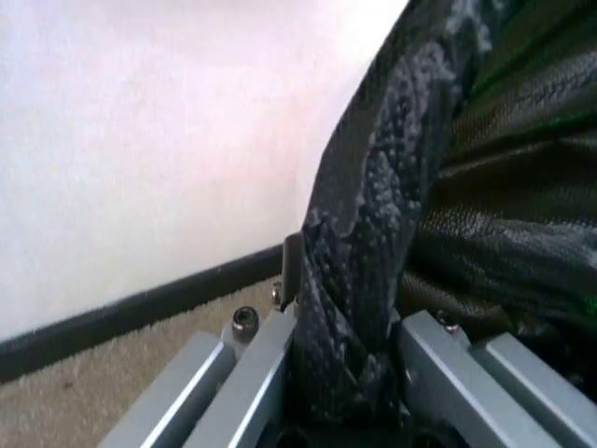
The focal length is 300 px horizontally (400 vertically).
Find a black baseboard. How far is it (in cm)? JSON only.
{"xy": [25, 354], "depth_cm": 35.4}
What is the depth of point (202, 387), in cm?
7.2
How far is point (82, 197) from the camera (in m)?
0.304
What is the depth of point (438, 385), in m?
0.072
